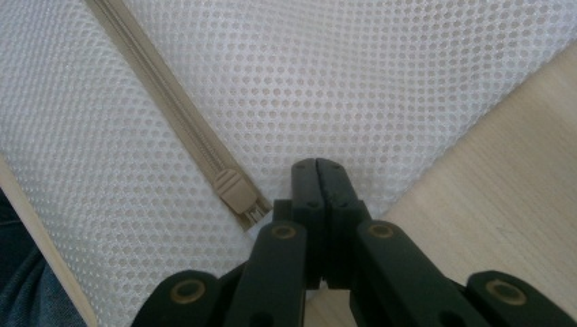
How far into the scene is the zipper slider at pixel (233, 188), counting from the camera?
99 millimeters
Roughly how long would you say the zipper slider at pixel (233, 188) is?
16 millimeters
